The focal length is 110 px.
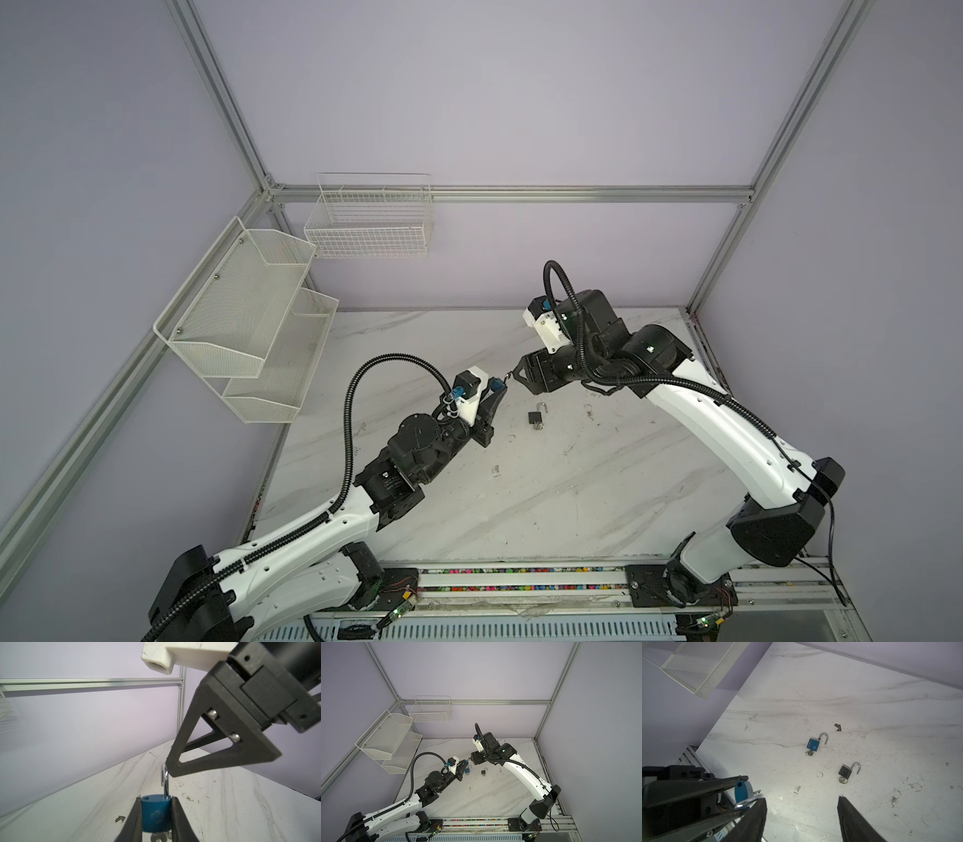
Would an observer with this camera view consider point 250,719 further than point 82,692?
No

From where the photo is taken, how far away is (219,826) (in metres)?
0.35

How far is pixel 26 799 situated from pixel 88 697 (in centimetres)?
44.6

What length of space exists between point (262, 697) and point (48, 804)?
2.128 ft

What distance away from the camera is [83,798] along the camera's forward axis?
446 mm

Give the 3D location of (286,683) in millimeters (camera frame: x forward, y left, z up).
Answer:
(63, -72, 30)

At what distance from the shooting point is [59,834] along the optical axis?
1.120 ft

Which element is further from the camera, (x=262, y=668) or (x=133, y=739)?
(x=133, y=739)

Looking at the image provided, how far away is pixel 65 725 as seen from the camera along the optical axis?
0.45 meters

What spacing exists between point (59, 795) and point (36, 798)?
0.10 m

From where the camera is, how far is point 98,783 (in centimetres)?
50.7

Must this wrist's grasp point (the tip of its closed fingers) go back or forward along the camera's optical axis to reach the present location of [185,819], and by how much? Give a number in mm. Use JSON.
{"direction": "back", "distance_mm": 24}

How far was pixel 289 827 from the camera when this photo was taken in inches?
13.49

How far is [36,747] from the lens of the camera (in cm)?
41.6

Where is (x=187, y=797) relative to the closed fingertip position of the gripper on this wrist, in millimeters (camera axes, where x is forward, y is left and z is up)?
(344, -115, -157)

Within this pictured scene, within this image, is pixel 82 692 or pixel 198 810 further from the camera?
pixel 82 692

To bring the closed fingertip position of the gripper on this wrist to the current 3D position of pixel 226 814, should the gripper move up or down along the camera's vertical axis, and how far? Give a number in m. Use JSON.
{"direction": "down", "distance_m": 0.183}

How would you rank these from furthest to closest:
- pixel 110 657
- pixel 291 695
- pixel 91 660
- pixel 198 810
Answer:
pixel 110 657, pixel 91 660, pixel 198 810, pixel 291 695

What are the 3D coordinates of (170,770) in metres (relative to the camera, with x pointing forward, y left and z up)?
(0.111, -0.013, -0.028)

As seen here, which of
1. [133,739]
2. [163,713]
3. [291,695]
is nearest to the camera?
[291,695]

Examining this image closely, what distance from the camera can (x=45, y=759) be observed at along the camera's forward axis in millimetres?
441

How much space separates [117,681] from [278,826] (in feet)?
2.45

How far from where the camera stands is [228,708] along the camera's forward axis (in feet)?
0.23

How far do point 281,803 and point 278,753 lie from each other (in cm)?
54.9

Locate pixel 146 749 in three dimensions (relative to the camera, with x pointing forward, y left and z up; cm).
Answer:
(76.7, 7.8, -5.9)

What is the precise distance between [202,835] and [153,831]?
13.44 inches

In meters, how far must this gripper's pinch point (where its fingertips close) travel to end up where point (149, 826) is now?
0.01
